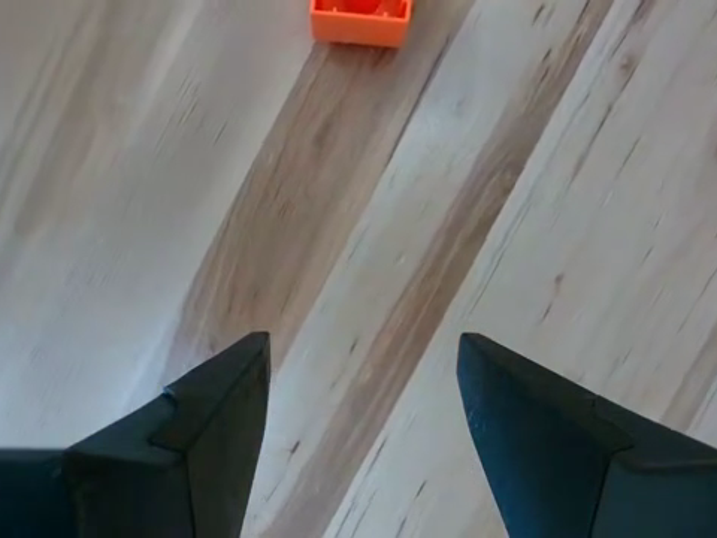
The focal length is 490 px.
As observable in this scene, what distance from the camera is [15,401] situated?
17.6 centimetres

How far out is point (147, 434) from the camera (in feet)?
0.197

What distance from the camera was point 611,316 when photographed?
0.181 meters

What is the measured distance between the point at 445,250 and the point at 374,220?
2.8cm

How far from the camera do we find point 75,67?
17.4 centimetres

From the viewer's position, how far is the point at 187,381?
0.250 ft

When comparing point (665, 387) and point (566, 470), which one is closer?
point (566, 470)

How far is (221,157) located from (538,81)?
11.8 centimetres

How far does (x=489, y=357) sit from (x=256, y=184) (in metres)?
0.115

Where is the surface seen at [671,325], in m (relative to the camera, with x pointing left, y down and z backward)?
(-0.113, 0.020, -0.182)

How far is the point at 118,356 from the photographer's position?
0.579 ft

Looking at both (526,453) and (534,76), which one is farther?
(534,76)

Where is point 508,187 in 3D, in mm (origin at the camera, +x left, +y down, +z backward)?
(-54, -30, -179)

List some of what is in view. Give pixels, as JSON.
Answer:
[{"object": "red-orange block", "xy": [359, 18]}]

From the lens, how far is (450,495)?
0.593 feet

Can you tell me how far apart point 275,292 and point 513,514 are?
0.376ft

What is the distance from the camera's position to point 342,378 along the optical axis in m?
0.179
